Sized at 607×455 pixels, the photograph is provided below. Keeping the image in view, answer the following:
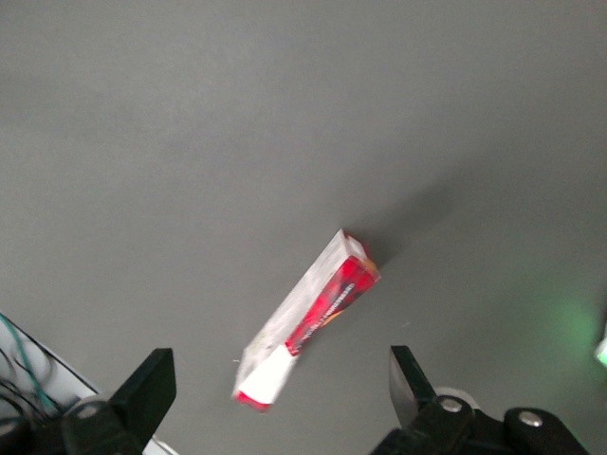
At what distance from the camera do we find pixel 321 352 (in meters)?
0.512

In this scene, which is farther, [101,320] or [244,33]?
[101,320]

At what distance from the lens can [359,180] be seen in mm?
445

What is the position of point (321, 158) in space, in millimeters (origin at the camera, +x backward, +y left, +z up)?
(-435, -19, 87)

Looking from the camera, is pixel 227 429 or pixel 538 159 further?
pixel 227 429

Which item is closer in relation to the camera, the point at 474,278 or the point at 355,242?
the point at 355,242

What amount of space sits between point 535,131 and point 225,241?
1.305ft

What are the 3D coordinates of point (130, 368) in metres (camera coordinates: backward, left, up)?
(-0.508, 0.244, -0.189)

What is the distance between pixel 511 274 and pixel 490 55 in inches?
10.84

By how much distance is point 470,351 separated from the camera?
1.711ft

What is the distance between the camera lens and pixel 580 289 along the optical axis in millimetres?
500

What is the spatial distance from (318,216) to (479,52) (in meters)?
0.259

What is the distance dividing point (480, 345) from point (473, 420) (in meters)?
0.480

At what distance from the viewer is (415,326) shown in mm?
506

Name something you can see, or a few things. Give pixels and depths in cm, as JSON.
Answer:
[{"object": "box", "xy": [308, 318], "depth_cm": 37.3}]

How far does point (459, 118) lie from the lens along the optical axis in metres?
0.428

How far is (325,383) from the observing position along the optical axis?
527mm

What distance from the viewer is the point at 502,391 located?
0.545 metres
